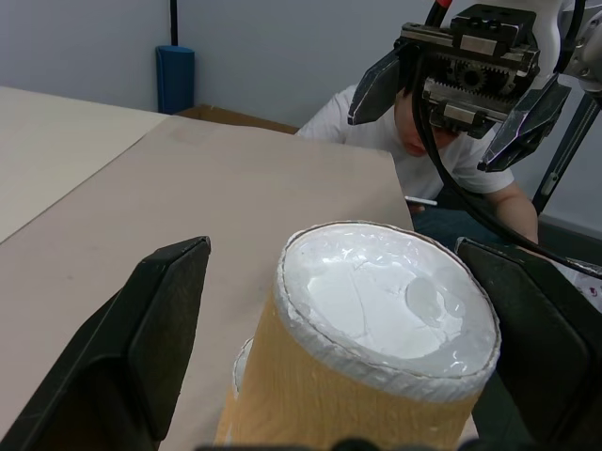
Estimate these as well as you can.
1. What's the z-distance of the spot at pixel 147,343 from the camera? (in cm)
6.3
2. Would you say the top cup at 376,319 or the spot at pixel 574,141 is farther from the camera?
spot at pixel 574,141
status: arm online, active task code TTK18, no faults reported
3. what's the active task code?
TTK18
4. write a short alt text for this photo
a wrist camera view of a tabletop, with another robot gripper and a seated person in the background.
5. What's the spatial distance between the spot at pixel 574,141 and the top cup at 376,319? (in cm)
111.5
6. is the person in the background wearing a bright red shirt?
no, it's white
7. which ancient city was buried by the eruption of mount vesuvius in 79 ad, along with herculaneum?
pompeii
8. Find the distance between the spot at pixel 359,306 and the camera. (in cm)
8.1
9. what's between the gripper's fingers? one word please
cup
